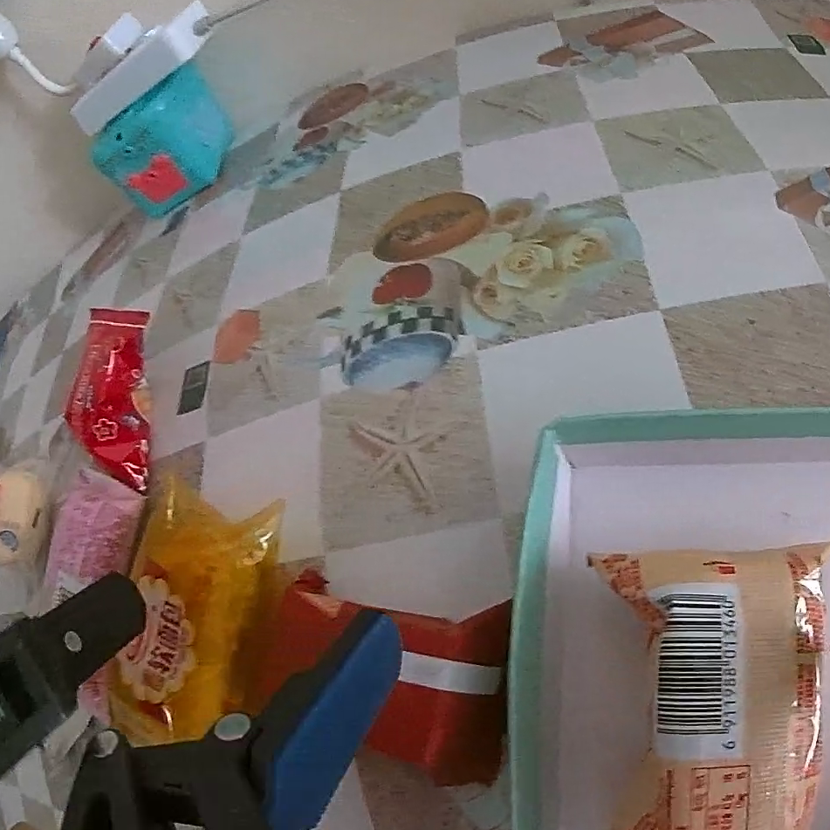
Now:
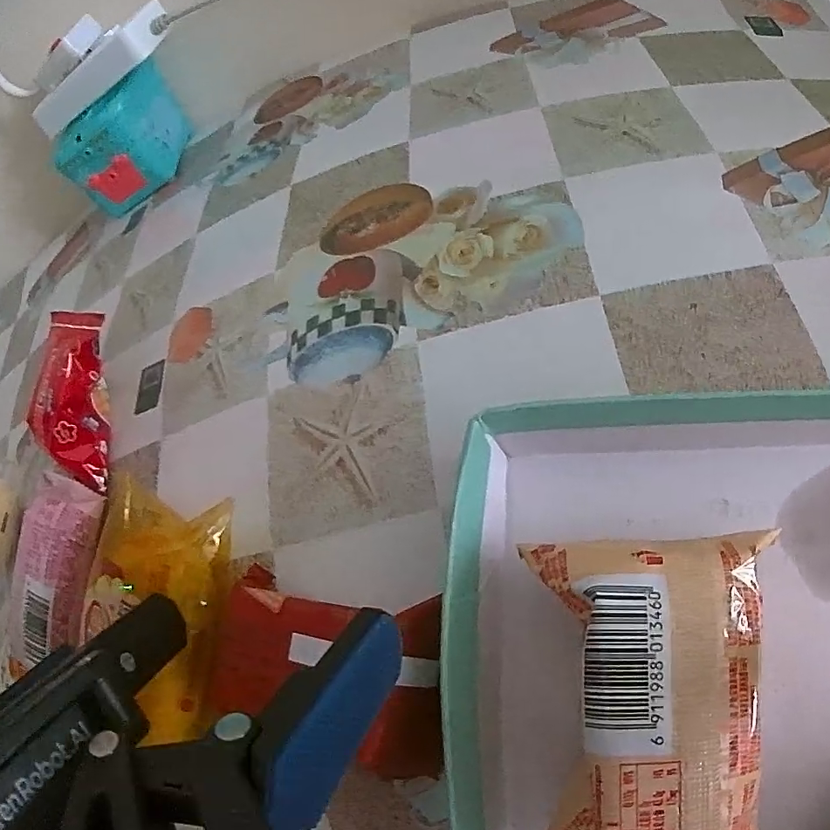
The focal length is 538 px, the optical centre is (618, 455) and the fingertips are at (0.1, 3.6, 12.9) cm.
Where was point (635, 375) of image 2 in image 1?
[697, 389]
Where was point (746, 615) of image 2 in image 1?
[812, 624]
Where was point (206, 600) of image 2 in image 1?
[251, 602]
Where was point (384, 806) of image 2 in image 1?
[436, 812]
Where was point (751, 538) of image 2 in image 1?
[813, 549]
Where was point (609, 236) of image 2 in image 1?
[668, 251]
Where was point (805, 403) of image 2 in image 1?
out of view
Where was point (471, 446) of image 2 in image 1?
[543, 456]
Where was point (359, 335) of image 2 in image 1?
[416, 342]
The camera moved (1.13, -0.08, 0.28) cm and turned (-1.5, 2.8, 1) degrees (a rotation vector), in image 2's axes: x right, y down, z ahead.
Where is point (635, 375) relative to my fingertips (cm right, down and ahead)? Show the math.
Same point in image 1: (697, 389)
Lens distortion: small
Without the rotation = (697, 389) rotated by (1.5, -2.8, -1) degrees = (669, 374)
Disparity in x = 669 − 635 = 34 px
Pixels from centre = 669 − 618 = 51 px
Depth = (focal length × move right − pixels from centre × move ahead) / disparity = (538 × 1.13 − 51 × 0.28) / 34 = (607.94 − 14.28) / 34 = 593.66 / 34 = 17.5 cm
Right of the camera = (x − centre x) × depth / focal length = (635 − 618) × 17.5 / 538 = 0.6 cm
Down from the camera = (y − centre y) × depth / focal length = (375 − 455) × 17.5 / 538 = -2.6 cm
Offset = (right, down, depth) − fingertips = (0.6, -2.6, 17.5) − (0.1, 3.6, 12.9) = (0.5, -6.2, 4.6) cm
Is that point where the fingertips would close? no
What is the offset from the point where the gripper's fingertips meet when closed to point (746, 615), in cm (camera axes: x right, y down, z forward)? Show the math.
Same point in image 1: (812, 624)
Lens distortion: too large to triangulate
Estimated depth ≈ 11.6 cm
Right of the camera ≈ 2.9 cm
Down from the camera ≈ 3.7 cm
Offset = (right, down, depth) − fingertips = (2.9, 3.7, 11.6) − (0.1, 3.6, 12.9) = (2.8, 0.1, -1.3) cm
Is that point where the fingertips would close? maybe
